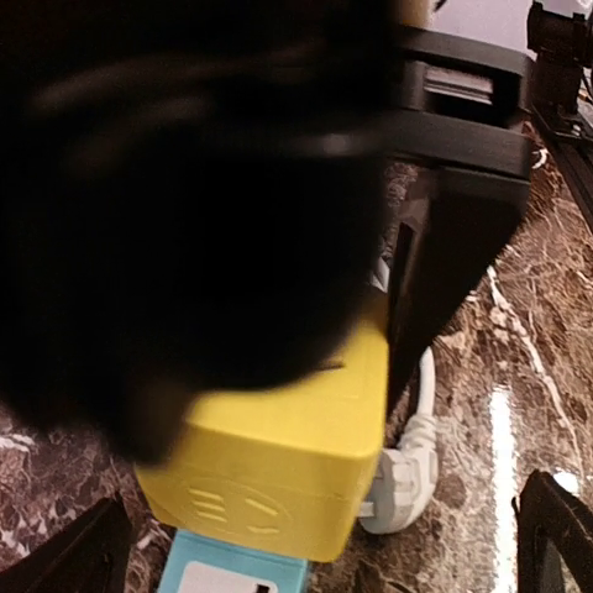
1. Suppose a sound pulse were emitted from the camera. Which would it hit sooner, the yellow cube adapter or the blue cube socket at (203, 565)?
the yellow cube adapter
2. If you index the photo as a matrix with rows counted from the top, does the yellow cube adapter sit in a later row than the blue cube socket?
no
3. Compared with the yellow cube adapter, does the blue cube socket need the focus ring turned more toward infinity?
yes
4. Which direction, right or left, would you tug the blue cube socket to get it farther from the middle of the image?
left
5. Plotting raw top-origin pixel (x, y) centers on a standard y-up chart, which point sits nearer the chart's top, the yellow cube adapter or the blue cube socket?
the blue cube socket
